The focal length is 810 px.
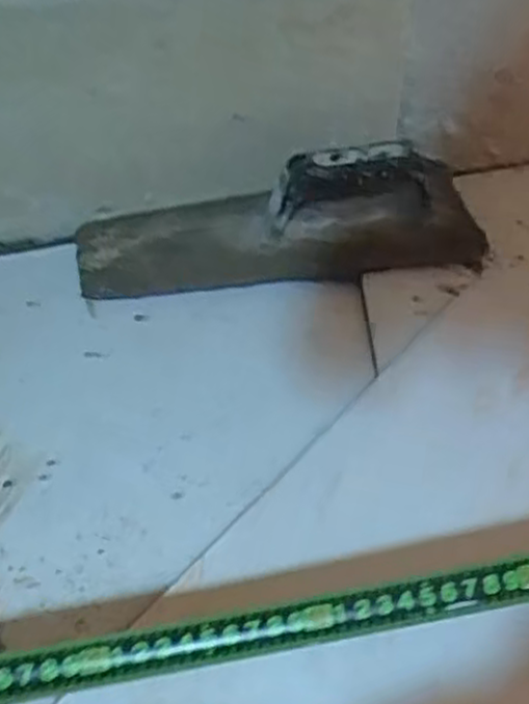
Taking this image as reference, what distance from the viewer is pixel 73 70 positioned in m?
0.582

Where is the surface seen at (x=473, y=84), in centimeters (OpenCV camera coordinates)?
(16.4, -20.6, 65.7)

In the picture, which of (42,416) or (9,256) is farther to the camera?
(9,256)

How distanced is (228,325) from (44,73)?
20.3cm

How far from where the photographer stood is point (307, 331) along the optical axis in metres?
0.582

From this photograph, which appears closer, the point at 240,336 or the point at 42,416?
the point at 42,416

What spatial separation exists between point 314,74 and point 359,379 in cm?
23.3

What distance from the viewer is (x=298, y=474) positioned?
485 mm

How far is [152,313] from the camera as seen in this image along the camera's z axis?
587 mm

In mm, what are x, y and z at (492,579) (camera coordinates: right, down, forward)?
(103, 103, 350)

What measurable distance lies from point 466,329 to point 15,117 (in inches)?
13.38

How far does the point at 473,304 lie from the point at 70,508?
1.017ft

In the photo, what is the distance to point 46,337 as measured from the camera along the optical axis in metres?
0.575

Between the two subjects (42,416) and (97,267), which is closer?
(42,416)

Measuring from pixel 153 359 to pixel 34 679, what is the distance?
0.841 feet

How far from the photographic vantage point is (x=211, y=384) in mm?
546

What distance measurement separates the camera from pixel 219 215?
2.142ft

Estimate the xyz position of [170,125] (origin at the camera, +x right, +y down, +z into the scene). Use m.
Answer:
(-0.067, -0.163, 0.626)

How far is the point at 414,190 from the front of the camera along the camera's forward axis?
0.615 m

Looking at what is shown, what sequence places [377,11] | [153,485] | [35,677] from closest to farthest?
1. [35,677]
2. [153,485]
3. [377,11]

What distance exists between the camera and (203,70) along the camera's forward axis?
0.604m

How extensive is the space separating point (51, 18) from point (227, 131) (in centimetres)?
14.2

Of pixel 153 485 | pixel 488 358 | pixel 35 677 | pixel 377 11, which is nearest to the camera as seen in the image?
pixel 35 677
